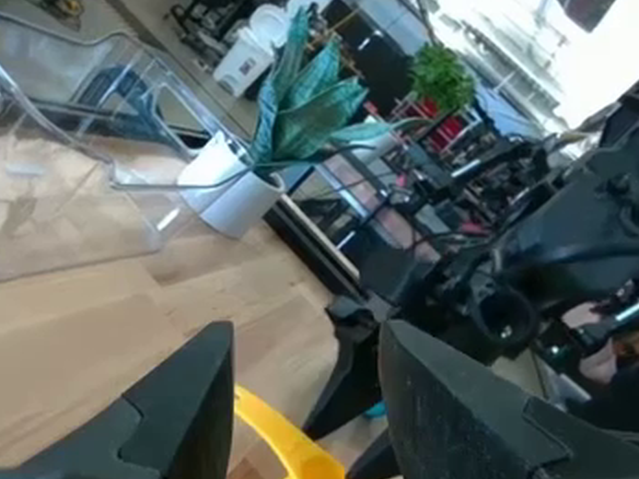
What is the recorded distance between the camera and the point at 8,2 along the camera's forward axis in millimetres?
3306

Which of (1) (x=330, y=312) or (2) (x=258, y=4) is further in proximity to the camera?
(2) (x=258, y=4)

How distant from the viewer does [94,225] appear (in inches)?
14.56

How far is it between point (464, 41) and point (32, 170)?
4.105 metres

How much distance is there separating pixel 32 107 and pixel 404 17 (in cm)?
413.8

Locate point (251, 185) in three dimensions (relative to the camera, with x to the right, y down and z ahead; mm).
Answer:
(-72, -57, 619)

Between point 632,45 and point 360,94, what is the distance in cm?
378.1

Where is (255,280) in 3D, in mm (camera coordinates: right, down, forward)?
(-67, 42, 610)

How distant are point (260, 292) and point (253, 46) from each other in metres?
3.778

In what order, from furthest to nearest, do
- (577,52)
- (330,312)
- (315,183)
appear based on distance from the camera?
(577,52)
(315,183)
(330,312)

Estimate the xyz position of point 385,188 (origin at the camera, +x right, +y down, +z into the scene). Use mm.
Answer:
(201, -158, 1892)

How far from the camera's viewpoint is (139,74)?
0.567m

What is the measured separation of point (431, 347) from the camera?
3.73 inches

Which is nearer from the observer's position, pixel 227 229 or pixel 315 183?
pixel 227 229

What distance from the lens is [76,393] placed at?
1.009ft

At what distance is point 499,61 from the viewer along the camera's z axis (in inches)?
158.51

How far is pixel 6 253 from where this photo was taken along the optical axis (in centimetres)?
34.2

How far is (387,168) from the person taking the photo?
195.2 centimetres

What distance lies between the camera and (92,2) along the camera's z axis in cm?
380.5

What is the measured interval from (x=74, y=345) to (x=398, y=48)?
408.2cm

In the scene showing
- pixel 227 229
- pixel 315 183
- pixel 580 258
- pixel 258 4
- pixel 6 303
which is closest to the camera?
pixel 6 303

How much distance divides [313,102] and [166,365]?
53.2 centimetres

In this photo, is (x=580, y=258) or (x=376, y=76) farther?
(x=376, y=76)
